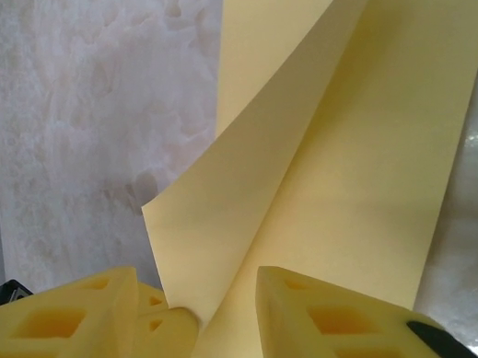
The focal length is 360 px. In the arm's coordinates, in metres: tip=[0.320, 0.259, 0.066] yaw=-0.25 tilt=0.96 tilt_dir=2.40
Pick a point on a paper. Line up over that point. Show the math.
Paper: pixel (347, 220)
Spot straight below the gripper: (324, 238)
Error right in the image ~ 0.009 m
Error up in the image ~ 0.009 m
Image right, in the arm's axes = (cos(yaw), sin(yaw)) = (cos(-0.25), sin(-0.25)) = (0.969, -0.247)
Image up, in the arm's axes = (-sin(yaw), cos(yaw)) = (0.247, 0.969)
Move = error right * image right + error up * image up = 0.009 * (0.969, -0.247) + 0.009 * (0.247, 0.969) = (0.011, 0.006) m
New position = tip + move = (0.320, 0.259) + (0.011, 0.006) = (0.331, 0.265) m
Length of the move = sqrt(0.011**2 + 0.006**2) = 0.013 m
Lined up before moving (within 0.02 m)? 0.013 < 0.02, so yes
